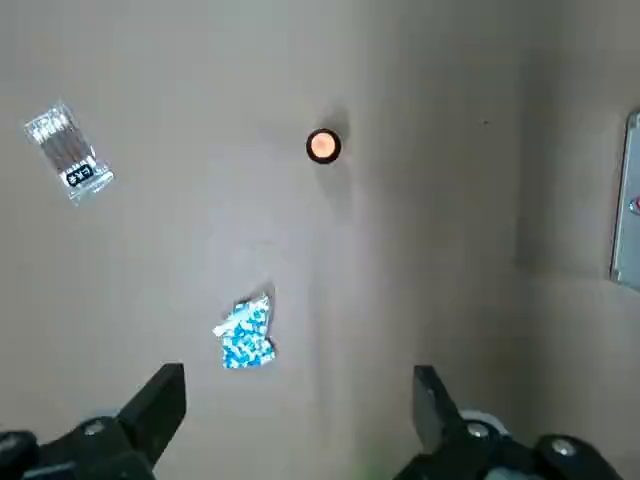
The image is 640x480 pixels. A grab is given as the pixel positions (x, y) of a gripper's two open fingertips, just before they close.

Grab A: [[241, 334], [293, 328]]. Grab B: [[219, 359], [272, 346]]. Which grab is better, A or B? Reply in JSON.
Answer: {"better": "B", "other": "finger_hits_object"}

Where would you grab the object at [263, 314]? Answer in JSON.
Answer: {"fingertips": [[219, 340], [271, 338]]}

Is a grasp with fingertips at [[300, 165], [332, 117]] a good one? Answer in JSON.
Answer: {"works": true}

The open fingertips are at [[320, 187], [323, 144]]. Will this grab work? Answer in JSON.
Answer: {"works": false, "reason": "finger_hits_object"}

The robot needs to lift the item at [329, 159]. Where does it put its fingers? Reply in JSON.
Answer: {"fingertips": [[299, 151], [348, 142]]}

